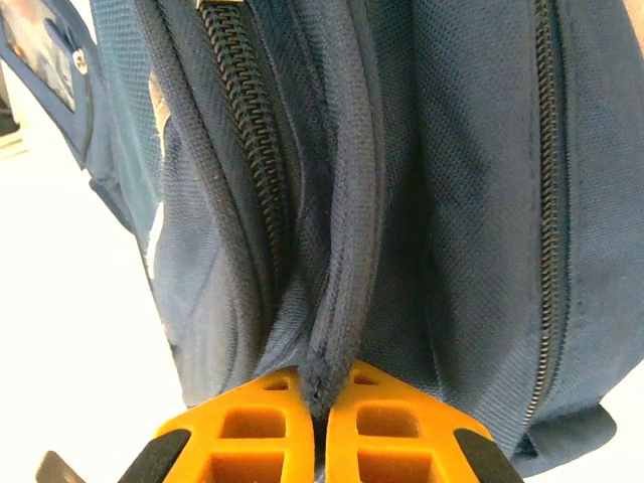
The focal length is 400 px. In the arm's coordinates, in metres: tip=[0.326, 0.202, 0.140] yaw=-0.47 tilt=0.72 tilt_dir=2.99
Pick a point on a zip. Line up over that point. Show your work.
Zip: at (243, 112)
Where the gripper would land: (371, 329)
Gap right in the picture ≈ -0.028 m
Gap up in the picture ≈ 0.057 m
Picture right, in the arm's axes = (cos(yaw), sin(yaw)) = (cos(-0.47), sin(-0.47)) = (0.892, -0.453)
Picture up, in the arm's axes = (-sin(yaw), cos(yaw)) = (0.453, 0.892)
Move = gap right × picture right + gap up × picture up = -0.028 × (0.892, -0.453) + 0.057 × (0.453, 0.892) = (0.001, 0.064) m
Target = tip + move = (0.326, 0.202) + (0.001, 0.064) = (0.327, 0.266) m
Distance to move = √(0.001² + 0.064²) = 0.064 m
Lined up already (within 0.02 m)? 0.064 ≥ 0.02, so no
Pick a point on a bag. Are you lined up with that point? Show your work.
Bag: at (453, 201)
Where the gripper would land: (371, 329)
Gap right in the picture ≈ 0.006 m
Gap up in the picture ≈ 0.034 m
Picture right, in the arm's axes = (cos(yaw), sin(yaw)) = (cos(-0.47), sin(-0.47)) = (0.892, -0.453)
Picture up, in the arm's axes = (-sin(yaw), cos(yaw)) = (0.453, 0.892)
Move = gap right × picture right + gap up × picture up = 0.006 × (0.892, -0.453) + 0.034 × (0.453, 0.892) = (0.021, 0.028) m
Target = tip + move = (0.326, 0.202) + (0.021, 0.028) = (0.347, 0.230) m
Distance to move = √(0.021² + 0.028²) = 0.035 m
Lined up (within 0.02 m)? 0.035 ≥ 0.02, so no
